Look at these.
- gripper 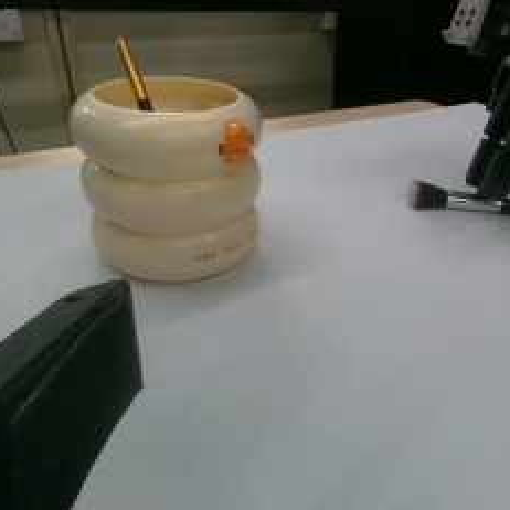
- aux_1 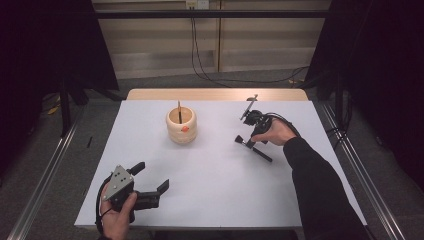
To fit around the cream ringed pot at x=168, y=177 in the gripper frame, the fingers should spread 10 cm.
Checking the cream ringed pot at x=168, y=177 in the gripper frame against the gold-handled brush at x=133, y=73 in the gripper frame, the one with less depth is the cream ringed pot.
